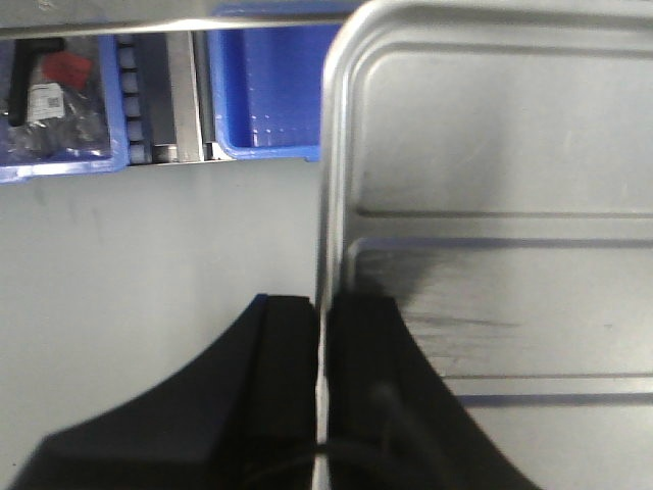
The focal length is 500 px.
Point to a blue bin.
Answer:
(56, 102)

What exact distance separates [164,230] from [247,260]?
173 mm

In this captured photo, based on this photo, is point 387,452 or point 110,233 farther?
point 110,233

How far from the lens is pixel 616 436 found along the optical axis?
142 millimetres

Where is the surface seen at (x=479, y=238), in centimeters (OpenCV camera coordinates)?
(4.1, 0.4, 12.7)

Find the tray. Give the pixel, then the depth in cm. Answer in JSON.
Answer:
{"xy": [490, 154], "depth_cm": 12.2}

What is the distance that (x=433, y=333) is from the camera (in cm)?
13.2

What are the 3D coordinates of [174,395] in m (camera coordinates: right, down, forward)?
(-0.020, 0.025, 0.072)

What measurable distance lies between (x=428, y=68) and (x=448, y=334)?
67 mm

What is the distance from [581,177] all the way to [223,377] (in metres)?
0.10

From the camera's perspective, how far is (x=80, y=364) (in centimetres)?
102.3

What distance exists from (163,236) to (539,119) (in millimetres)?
958

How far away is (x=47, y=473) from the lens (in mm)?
51

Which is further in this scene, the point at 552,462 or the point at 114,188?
the point at 114,188

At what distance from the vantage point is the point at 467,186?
4.86 inches

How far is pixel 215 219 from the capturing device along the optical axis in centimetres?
100.9

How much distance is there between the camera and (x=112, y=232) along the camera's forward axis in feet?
3.28

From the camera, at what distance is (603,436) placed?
0.14 meters

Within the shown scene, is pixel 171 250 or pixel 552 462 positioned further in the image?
pixel 171 250
